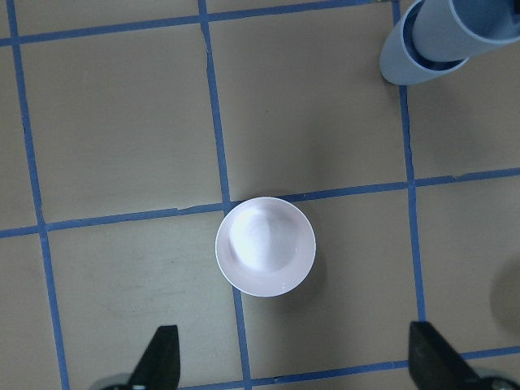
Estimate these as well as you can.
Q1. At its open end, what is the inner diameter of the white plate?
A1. About 0.112m.

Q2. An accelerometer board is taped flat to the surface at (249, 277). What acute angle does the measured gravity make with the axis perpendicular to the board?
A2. About 68 deg.

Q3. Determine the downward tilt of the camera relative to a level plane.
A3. About 87 deg.

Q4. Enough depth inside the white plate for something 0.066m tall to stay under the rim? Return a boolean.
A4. False

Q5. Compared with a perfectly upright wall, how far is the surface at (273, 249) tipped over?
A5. About 88 deg.

